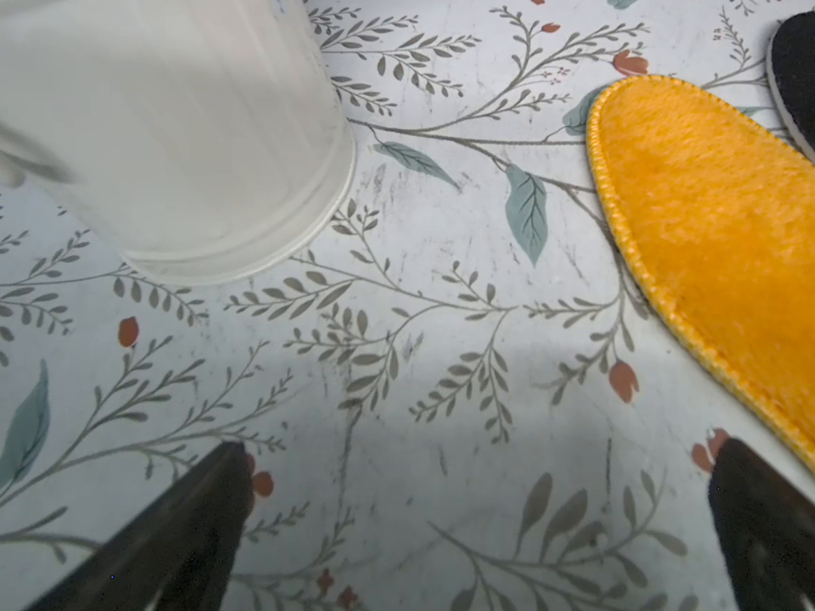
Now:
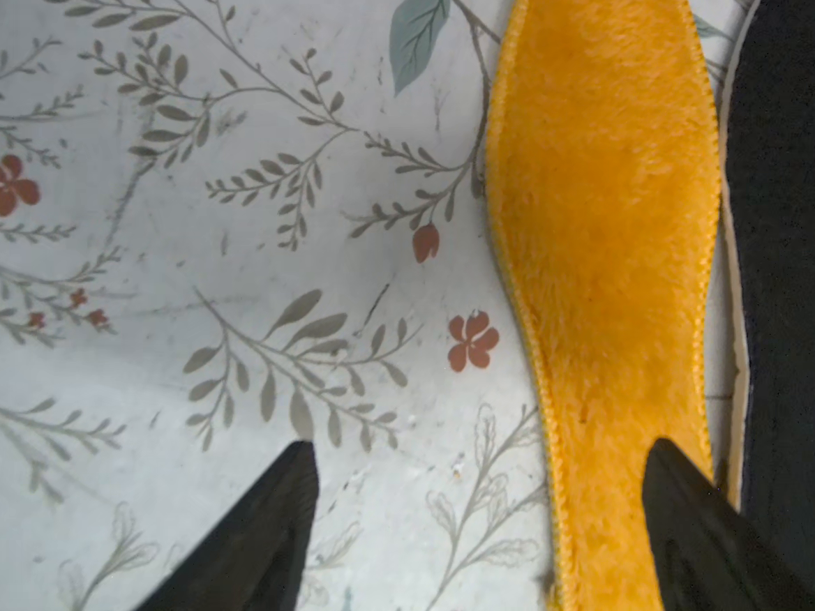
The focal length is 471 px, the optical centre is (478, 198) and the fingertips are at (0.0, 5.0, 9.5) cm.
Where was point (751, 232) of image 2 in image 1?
out of view
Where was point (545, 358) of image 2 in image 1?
out of view
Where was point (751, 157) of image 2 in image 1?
out of view
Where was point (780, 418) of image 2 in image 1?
out of view
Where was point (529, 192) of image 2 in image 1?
[692, 284]
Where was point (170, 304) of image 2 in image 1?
[412, 551]
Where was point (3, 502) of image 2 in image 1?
out of view
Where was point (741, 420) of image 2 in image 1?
out of view
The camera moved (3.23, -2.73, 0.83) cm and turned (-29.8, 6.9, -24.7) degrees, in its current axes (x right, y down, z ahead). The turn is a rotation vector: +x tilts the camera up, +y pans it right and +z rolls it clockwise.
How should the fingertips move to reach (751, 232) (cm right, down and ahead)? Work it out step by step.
In image 1: out of view, so can't triangulate
Estimated depth ≈ 15.8 cm
Right of the camera = (x - centre x) × depth / focal length = (751 - 478) × 15.8 / 471 = 9.2 cm
Down from the camera = (y - centre y) × depth / focal length = (232 - 198) × 15.8 / 471 = 1.1 cm
Offset = (right, down, depth) - fingertips = (9.2, 1.1, 15.8) - (0.0, 5.0, 9.5) = (9.2, -3.9, 6.3) cm
Between the fingers? no
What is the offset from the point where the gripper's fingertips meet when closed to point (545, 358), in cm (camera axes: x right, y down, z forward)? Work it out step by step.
In image 1: out of view, so can't triangulate
Estimated depth ≈ 14.1 cm
Right of the camera ≈ 2.0 cm
Down from the camera ≈ 4.5 cm
Offset = (right, down, depth) - fingertips = (2.0, 4.5, 14.1) - (0.0, 5.0, 9.5) = (2.0, -0.5, 4.6) cm
Between the fingers? no
